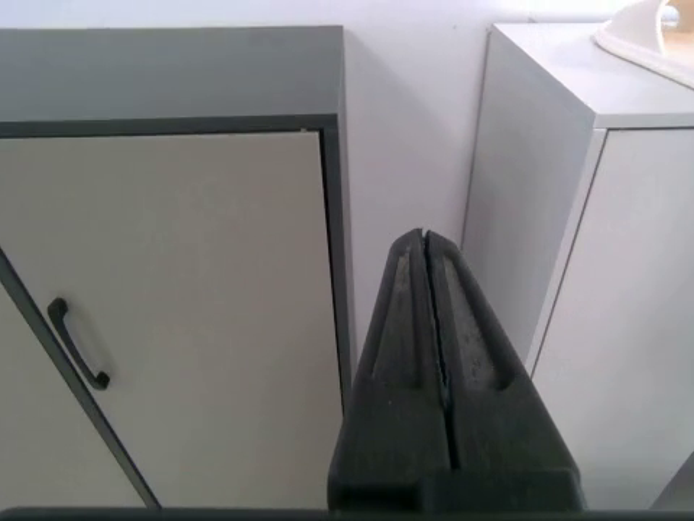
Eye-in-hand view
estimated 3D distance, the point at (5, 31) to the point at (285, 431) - 50 cm
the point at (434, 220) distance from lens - 66 cm
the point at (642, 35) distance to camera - 37 cm
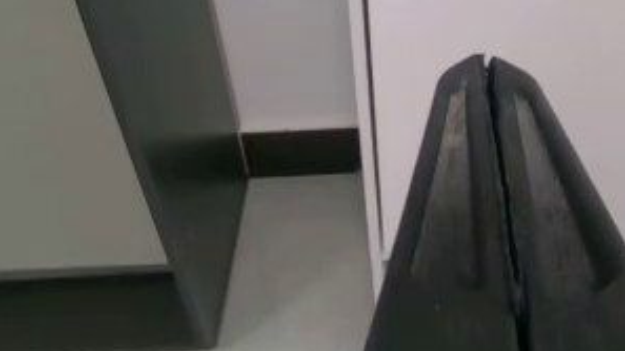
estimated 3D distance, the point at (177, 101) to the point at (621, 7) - 39 cm
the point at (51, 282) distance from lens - 77 cm
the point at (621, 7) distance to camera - 45 cm
